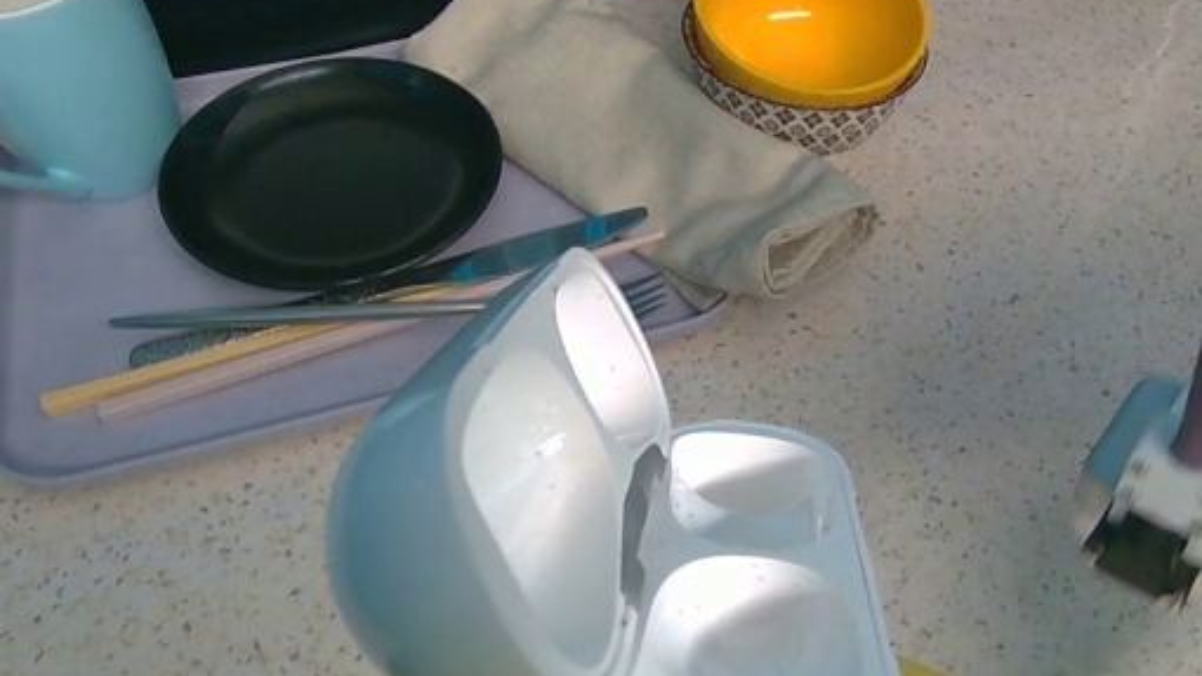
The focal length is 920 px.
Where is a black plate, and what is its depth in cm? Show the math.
Pixel: (326, 173)
Endpoints: (163, 218), (494, 123)
Apparent size = sqrt((494 - 163)^2 + (218 - 123)^2) = 344 px
True size ≈ 15.0 cm
Distance = focal length * true size / apparent size = 920 * 15.0 / 344 = 40.1 cm
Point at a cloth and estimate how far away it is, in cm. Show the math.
Pixel: (599, 114)
Endpoints: (582, 208), (687, 75)
Apparent size = sqrt((687 - 582)^2 + (208 - 75)^2) = 169 px
True size ≈ 8.2 cm
Distance = focal length * true size / apparent size = 920 * 8.2 / 169 = 44.6 cm
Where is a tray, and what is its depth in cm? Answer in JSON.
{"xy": [64, 262], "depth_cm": 39.3}
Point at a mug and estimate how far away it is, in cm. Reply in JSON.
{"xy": [64, 60], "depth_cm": 35.3}
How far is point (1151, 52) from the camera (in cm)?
55.8
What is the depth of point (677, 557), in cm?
7.3
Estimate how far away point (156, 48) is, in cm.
40.0
